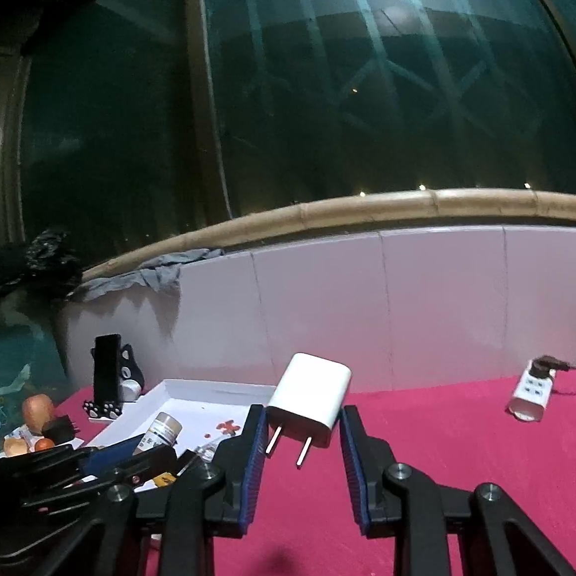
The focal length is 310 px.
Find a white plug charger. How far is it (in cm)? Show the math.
Pixel: (304, 404)
Edge pixels: (270, 399), (335, 420)
Apparent size = √((335 - 270)² + (420 - 399)²) = 68 px
Physical size ≈ 2.7 cm
Depth = focal length × physical size / apparent size = 310 × 2.7 / 68 = 12.3 cm
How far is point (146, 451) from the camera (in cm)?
16.9
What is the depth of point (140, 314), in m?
0.544
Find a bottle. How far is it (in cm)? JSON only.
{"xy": [163, 431], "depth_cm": 18.5}
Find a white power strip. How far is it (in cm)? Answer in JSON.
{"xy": [528, 404], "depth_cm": 32.5}
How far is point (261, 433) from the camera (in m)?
0.108
